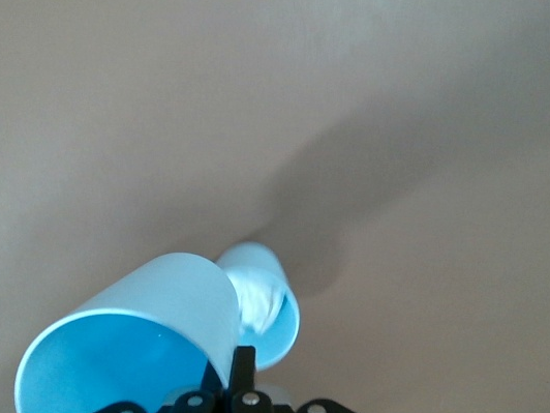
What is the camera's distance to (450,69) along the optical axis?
1.007ft

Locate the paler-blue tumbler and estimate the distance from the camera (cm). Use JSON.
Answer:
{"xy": [266, 304], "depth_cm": 29.0}

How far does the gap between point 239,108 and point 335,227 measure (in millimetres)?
125

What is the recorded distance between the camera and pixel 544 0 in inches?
11.62

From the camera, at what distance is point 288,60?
30.6 cm

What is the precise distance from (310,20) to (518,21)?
15.0cm

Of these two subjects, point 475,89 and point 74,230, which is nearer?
point 475,89

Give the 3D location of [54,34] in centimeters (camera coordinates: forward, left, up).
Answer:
(29.9, 16.8, 13.0)

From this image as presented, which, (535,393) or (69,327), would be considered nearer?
(69,327)

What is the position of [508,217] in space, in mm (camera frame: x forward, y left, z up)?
(335, -192, -10)

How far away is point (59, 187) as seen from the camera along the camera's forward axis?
327 mm

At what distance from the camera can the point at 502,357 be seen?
14.46 inches

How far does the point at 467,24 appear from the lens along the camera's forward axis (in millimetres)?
299

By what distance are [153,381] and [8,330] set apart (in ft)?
0.881

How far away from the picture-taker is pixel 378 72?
0.308 metres

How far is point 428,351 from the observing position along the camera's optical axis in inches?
14.43

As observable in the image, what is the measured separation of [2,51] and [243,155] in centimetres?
20.1
